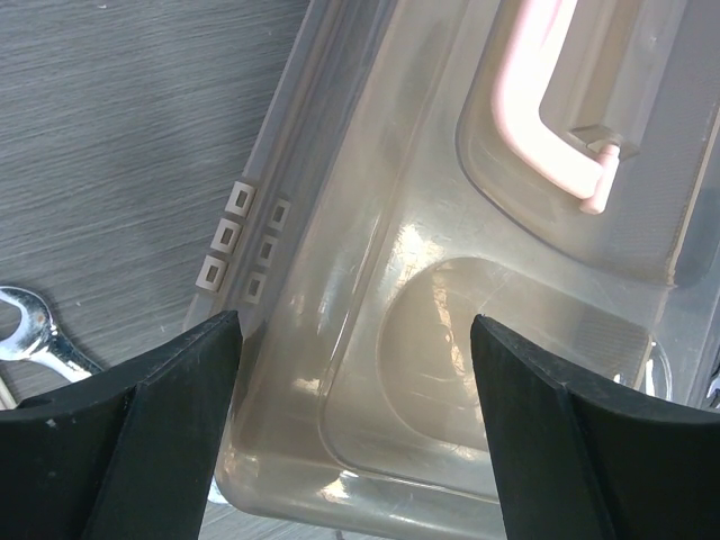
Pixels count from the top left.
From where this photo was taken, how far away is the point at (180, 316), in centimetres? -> 31.6 cm from the camera.
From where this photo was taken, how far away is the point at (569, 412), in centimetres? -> 7.9 cm from the camera.
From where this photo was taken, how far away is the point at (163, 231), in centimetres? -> 30.9 cm from the camera.
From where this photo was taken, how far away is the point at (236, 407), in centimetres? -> 13.1 cm from the camera.
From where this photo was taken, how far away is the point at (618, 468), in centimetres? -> 6.4 cm from the camera.
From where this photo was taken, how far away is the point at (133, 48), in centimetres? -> 29.6 cm from the camera.
